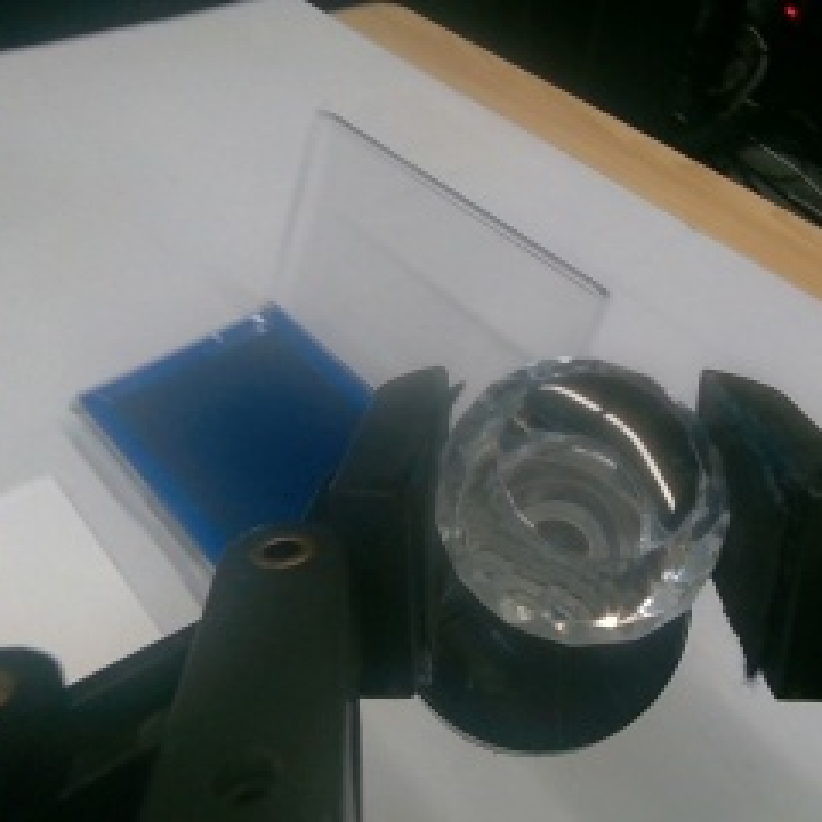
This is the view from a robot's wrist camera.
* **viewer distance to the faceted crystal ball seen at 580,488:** 9.1 centimetres
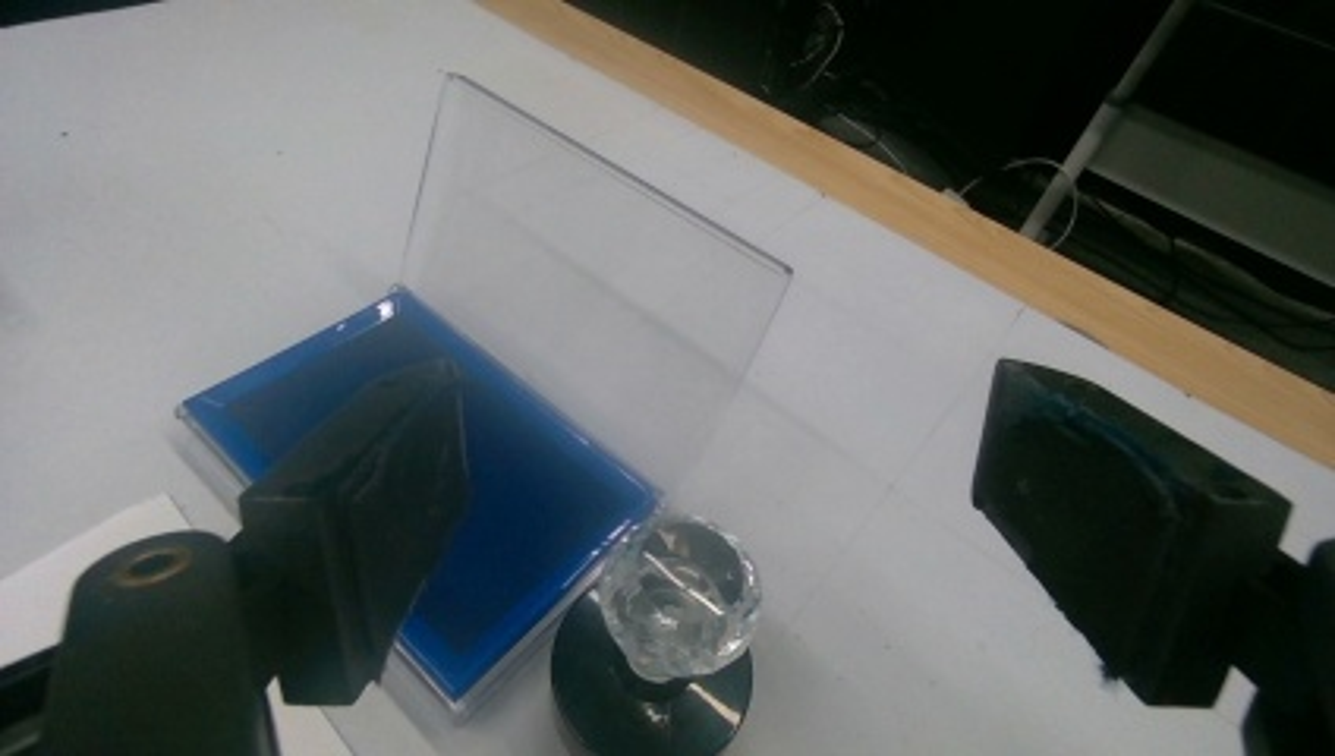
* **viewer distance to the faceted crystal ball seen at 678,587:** 14.0 centimetres
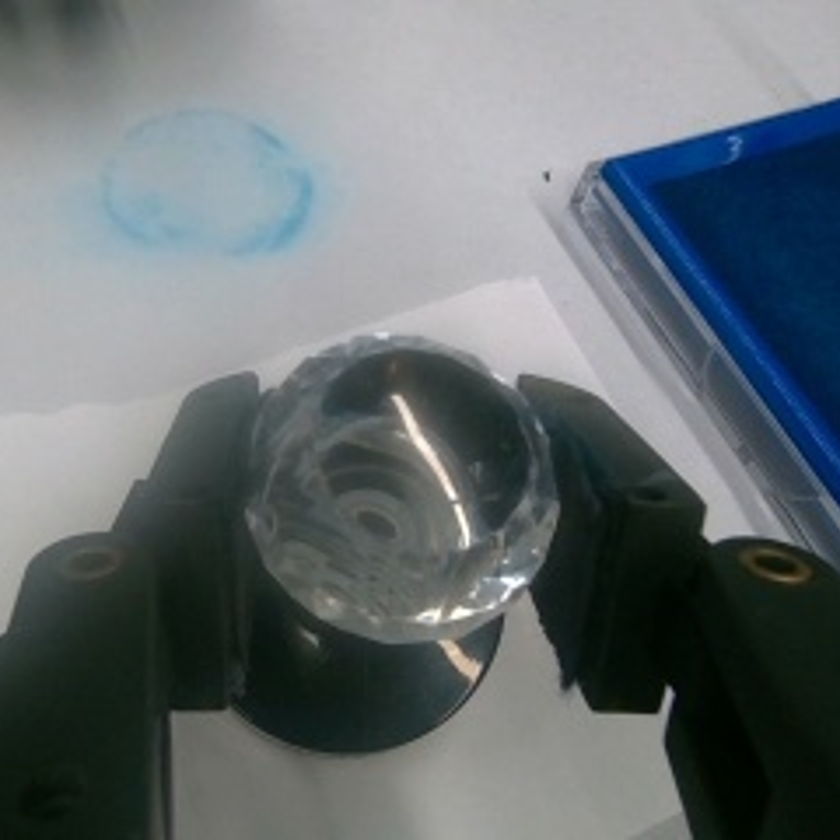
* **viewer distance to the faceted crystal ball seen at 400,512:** 8.5 centimetres
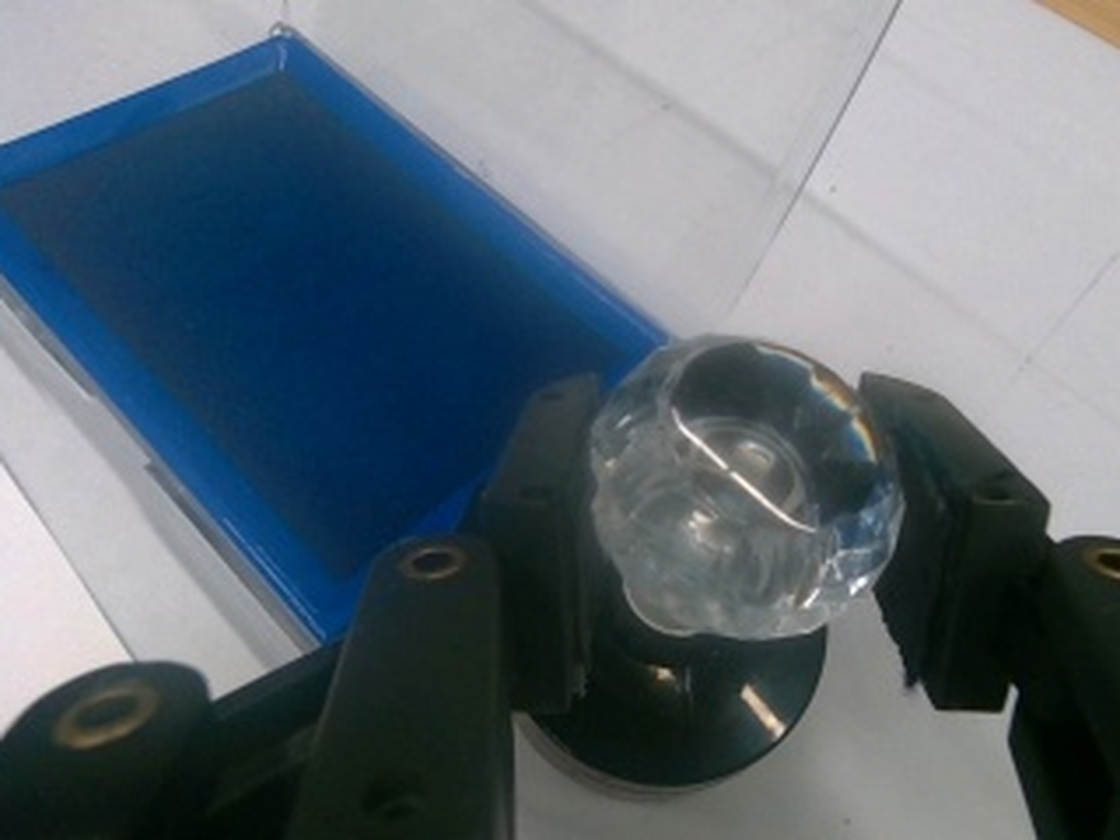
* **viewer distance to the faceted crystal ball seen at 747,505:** 8.3 centimetres
